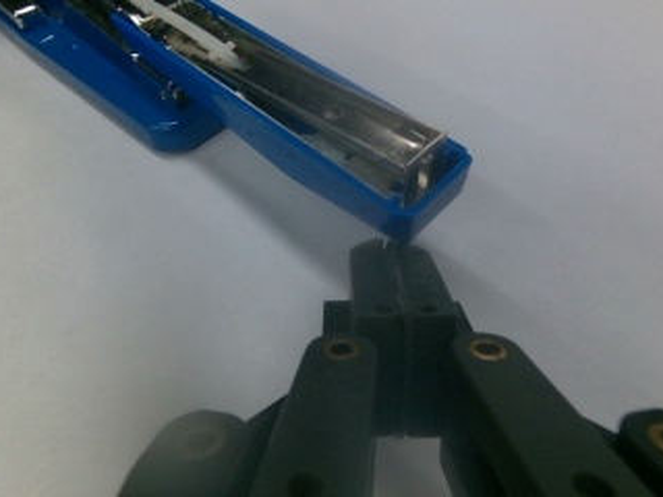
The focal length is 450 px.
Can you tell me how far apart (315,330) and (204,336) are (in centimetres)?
2.8

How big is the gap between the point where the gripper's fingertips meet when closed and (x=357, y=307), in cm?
3.6

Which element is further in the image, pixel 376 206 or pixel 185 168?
pixel 185 168

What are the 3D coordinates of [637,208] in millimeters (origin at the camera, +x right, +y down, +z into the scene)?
(92, -12, 132)

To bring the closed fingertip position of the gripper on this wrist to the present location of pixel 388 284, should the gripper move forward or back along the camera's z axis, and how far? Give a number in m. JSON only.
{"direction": "back", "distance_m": 0.029}

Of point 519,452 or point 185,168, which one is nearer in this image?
point 519,452

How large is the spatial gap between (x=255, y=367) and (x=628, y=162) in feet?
0.430

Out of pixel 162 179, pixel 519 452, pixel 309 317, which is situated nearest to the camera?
pixel 519 452

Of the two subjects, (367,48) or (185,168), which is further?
(367,48)

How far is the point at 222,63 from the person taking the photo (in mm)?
120

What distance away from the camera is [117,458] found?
0.101m

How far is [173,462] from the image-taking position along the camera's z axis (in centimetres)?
5.1

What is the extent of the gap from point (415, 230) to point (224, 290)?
0.059 metres

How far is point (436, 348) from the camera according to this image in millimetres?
74

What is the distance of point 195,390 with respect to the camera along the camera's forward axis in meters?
0.108

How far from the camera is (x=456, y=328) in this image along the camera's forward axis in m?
0.075

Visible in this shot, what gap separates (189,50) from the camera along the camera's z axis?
0.411ft

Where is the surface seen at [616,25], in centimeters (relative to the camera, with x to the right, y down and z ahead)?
(11.7, -9.1, 17.9)

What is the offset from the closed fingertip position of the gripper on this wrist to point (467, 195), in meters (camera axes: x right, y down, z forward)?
(0.029, -0.023, 0.024)

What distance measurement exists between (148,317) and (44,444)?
0.035 meters

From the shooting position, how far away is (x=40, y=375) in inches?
4.37

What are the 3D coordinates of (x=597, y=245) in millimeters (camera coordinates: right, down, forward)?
(76, -1, 125)

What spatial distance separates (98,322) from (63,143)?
0.070 m

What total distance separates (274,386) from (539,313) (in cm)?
7.0

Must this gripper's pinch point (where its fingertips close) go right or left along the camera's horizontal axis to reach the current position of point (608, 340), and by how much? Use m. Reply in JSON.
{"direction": "right", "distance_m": 0.057}

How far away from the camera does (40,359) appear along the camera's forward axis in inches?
4.46

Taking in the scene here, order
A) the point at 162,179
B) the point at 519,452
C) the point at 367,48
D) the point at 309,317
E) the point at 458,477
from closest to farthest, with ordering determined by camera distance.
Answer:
1. the point at 519,452
2. the point at 458,477
3. the point at 309,317
4. the point at 162,179
5. the point at 367,48
